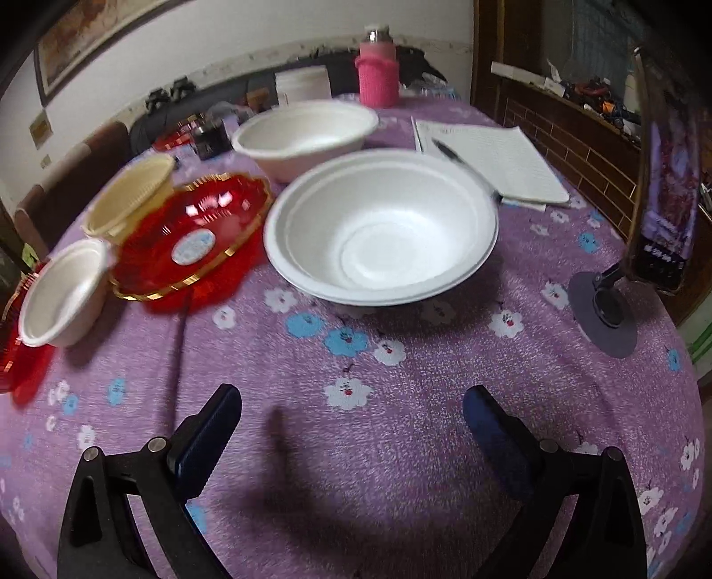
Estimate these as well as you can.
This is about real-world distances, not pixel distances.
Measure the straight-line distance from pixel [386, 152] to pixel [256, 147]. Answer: ~0.176 metres.
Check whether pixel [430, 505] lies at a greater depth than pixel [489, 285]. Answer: No.
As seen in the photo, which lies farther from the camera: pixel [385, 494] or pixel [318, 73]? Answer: Pixel [318, 73].
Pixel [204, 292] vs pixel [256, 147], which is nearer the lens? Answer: Pixel [204, 292].
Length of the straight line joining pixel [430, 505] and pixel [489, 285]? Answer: ~0.148 metres.
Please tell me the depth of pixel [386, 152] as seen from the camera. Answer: ~0.184 metres.
